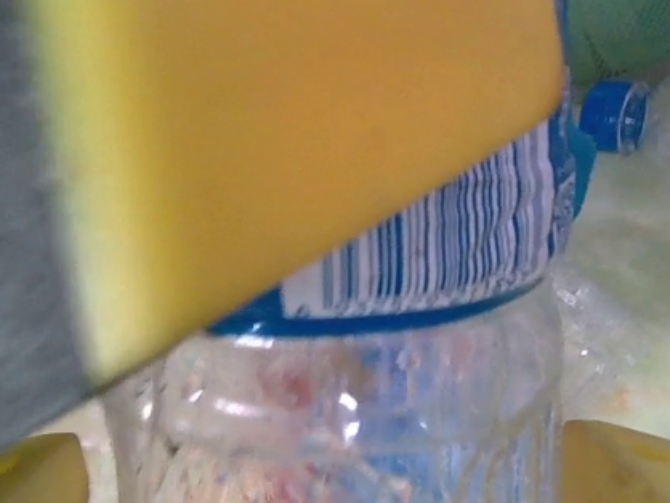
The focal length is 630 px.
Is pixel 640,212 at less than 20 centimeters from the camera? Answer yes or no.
no
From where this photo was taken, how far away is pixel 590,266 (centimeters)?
Approximately 29.5 centimeters.
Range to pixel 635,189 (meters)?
Around 0.299 meters.
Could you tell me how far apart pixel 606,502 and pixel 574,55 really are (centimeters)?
Best guess: 26.8 centimeters.
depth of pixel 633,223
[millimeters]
292 millimeters or so.
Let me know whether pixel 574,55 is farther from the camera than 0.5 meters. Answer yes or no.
no
